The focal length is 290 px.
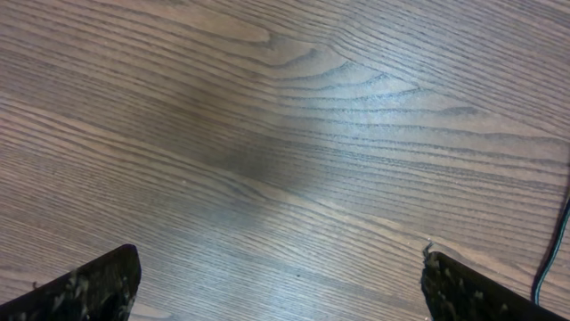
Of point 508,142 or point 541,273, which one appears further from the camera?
point 541,273

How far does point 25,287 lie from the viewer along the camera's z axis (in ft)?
0.940

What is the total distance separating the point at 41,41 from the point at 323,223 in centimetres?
28.7

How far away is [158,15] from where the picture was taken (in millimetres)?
233

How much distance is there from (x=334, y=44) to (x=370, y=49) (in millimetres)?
30

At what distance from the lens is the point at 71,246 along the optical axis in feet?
0.908

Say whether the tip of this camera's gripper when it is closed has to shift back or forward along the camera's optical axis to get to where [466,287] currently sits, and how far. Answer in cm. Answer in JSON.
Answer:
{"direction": "back", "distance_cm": 2.1}

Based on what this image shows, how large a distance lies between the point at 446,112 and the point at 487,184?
0.078m

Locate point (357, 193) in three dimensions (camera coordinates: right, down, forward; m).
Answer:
(0.065, 0.029, 0.263)

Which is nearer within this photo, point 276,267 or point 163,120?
point 163,120

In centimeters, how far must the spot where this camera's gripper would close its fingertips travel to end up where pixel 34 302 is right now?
6.2

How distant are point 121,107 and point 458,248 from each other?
1.094 ft

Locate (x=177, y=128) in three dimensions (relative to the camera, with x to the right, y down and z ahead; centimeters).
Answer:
(-9.4, -2.8, 25.2)

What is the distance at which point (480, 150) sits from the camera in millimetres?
254

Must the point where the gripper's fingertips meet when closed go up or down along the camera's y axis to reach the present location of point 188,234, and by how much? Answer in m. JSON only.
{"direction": "down", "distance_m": 0.036}

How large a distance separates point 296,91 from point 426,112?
11.3 centimetres

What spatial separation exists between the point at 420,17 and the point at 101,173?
306mm

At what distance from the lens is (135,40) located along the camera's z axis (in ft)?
0.779

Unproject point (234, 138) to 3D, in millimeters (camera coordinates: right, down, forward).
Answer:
(-45, -20, 254)

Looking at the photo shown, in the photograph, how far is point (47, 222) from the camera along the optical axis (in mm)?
272

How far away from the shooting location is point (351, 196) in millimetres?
264

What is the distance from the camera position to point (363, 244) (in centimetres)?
27.4

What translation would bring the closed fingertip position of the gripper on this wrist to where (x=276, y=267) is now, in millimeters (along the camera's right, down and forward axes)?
(-8, 68, 184)

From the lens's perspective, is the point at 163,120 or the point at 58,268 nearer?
the point at 163,120

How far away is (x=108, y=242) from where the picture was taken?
27.6 cm
